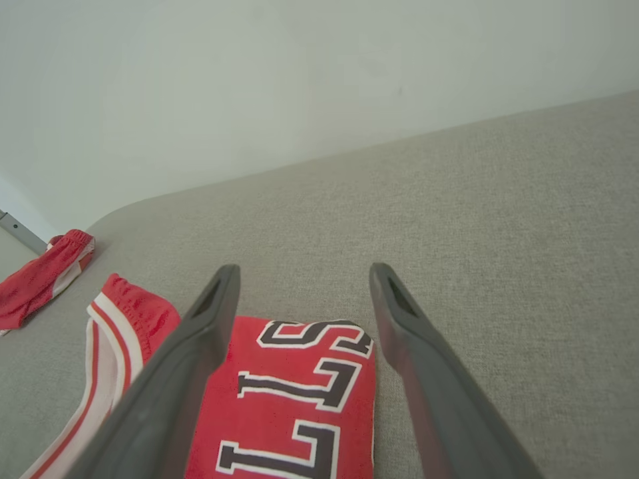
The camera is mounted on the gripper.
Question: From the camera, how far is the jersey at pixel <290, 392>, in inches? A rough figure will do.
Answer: Approximately 6 inches.

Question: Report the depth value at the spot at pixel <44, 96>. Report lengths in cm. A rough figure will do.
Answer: It's roughly 63 centimetres from the lens.

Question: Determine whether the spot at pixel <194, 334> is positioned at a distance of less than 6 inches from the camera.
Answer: Yes

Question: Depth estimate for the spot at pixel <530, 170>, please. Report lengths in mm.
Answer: Maybe 236 millimetres.

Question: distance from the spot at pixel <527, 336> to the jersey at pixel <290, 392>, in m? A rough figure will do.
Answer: Straight line: 0.12 metres.

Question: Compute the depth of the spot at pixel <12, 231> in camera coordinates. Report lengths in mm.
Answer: It's 918 millimetres away.

